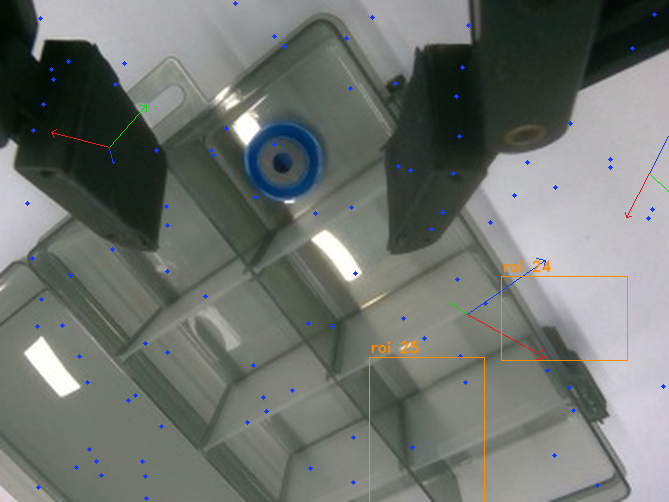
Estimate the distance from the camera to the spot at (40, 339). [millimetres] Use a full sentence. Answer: Measured from the camera, the spot at (40, 339) is 208 millimeters away.
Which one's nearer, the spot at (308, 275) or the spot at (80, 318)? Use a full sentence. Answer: Looking at the spot at (308, 275) and the spot at (80, 318), the camera sits closer to the spot at (80, 318).
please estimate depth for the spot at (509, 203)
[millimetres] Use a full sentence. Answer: The distance from the camera to the spot at (509, 203) is 176 millimeters.
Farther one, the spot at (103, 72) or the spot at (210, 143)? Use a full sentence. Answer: From the camera's viewpoint, the farther of the spot at (103, 72) and the spot at (210, 143) is the spot at (210, 143).
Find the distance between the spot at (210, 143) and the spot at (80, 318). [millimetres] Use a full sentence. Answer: The vector from the spot at (210, 143) to the spot at (80, 318) has a length of 80 millimeters.
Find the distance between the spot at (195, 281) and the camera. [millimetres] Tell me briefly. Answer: The spot at (195, 281) is at a depth of 194 millimeters.
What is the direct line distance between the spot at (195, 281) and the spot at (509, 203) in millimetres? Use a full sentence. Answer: distance from the spot at (195, 281) to the spot at (509, 203) is roughly 131 millimeters
